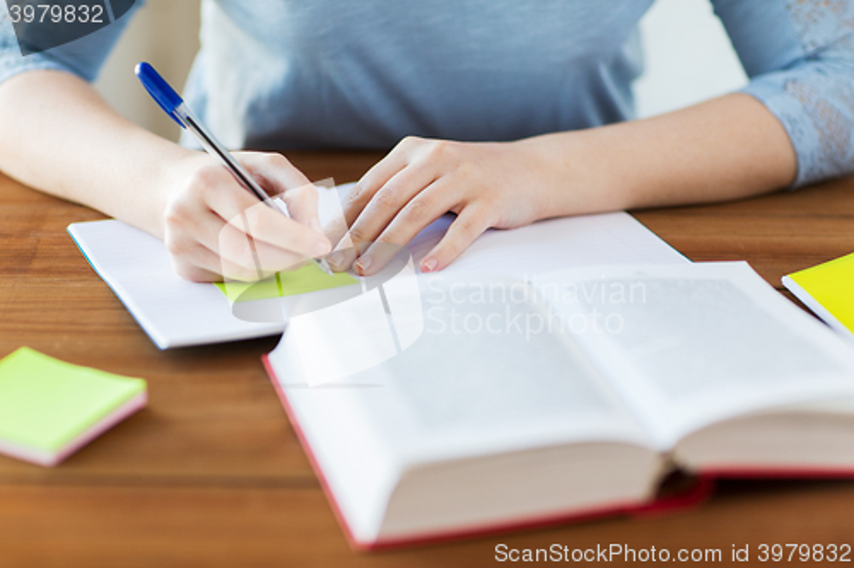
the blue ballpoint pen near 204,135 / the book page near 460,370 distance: 167 mm.
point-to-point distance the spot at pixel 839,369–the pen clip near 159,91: 309 mm.
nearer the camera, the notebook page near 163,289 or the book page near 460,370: The book page.
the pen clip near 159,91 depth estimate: 458 mm.
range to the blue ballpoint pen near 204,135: 468 mm.
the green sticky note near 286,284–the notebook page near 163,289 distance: 58 mm.
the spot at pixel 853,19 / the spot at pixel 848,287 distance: 255 mm.
